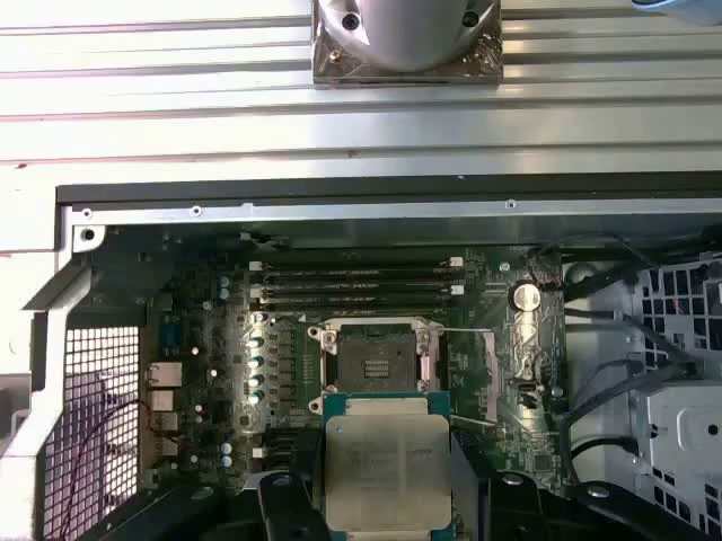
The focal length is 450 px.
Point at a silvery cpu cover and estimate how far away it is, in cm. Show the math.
Position in the image: (367, 40)
Edge pixels: (314, 42), (501, 42)
Size in pixels = 501 - 314 = 187 px
Actual size ≈ 15.5 cm
Depth = focal length * actual size / size in pixels = 450 * 15.5 / 187 = 37.3 cm
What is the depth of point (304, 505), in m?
0.094
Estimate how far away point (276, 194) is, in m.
0.197
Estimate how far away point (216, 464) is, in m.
0.333
